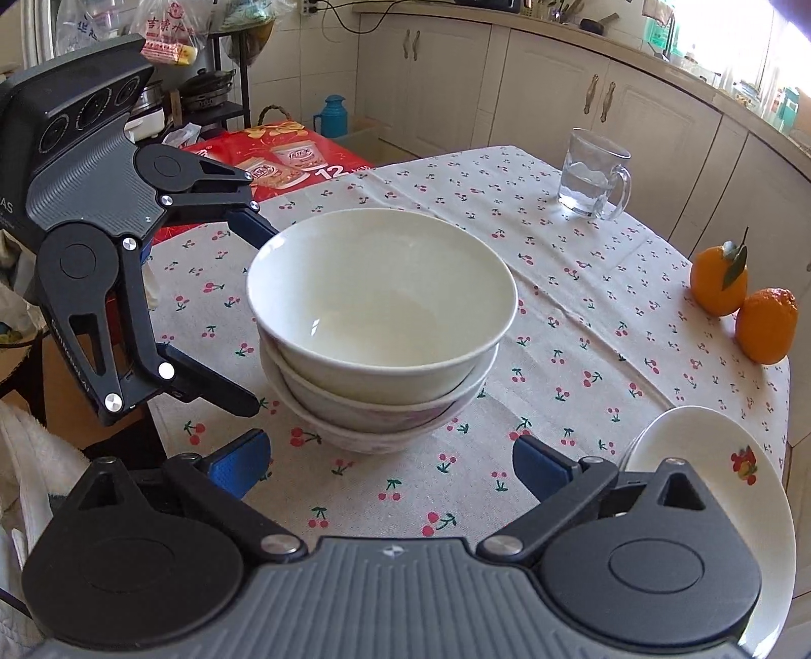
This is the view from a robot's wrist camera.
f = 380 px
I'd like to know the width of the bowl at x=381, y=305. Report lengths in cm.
10.2 centimeters
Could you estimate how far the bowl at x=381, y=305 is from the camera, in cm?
17.8 centimeters
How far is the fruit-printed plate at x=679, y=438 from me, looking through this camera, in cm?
18.4 centimeters
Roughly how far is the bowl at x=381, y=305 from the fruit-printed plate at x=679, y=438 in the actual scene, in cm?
20.3 centimeters
